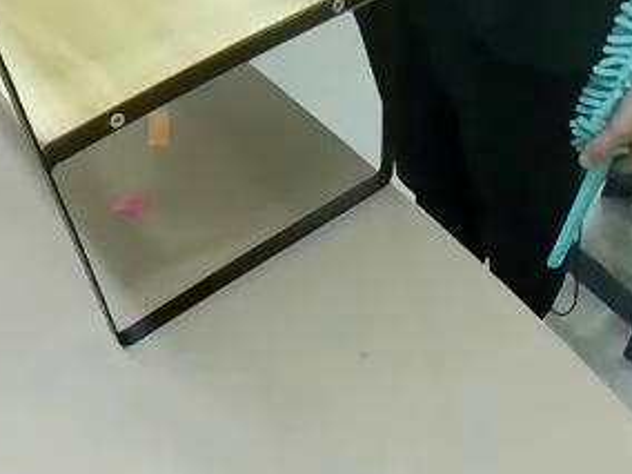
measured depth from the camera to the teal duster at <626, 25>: 62.9 cm
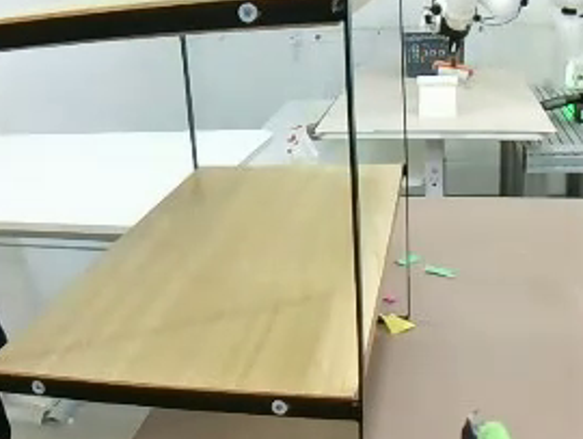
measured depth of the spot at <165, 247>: 54.4 cm
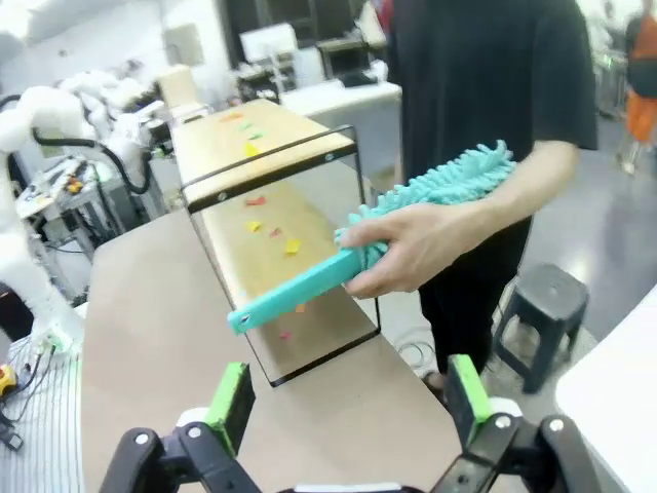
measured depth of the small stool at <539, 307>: 112.1 cm
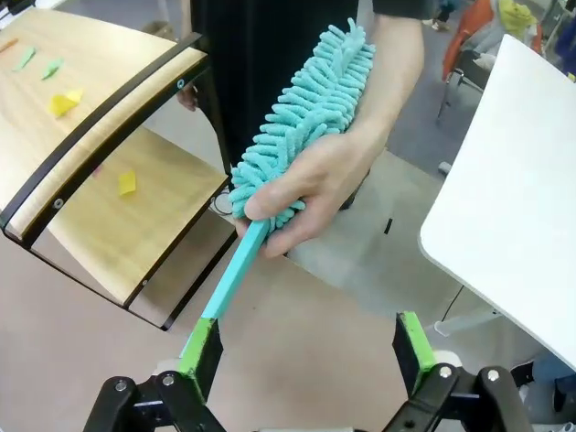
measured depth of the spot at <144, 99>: 21.8 cm
